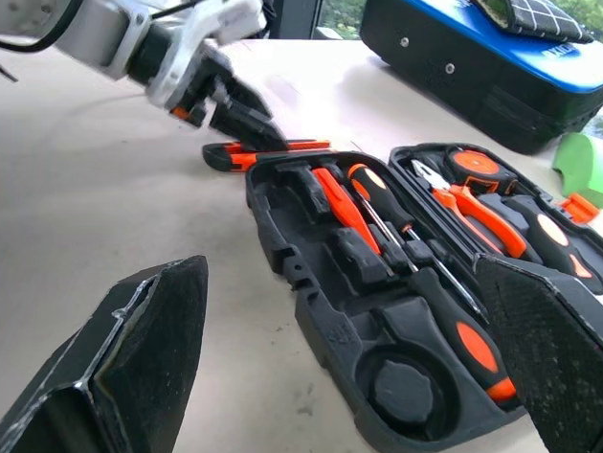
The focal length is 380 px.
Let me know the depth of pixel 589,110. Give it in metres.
The camera is 0.461 m from pixel 589,110.
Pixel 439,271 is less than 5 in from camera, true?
No
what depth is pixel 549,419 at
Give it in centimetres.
Maybe 7.0 cm.
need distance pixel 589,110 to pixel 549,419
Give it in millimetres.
Approximately 528 mm.
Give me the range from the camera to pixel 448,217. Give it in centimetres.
Depth: 29.4 cm.
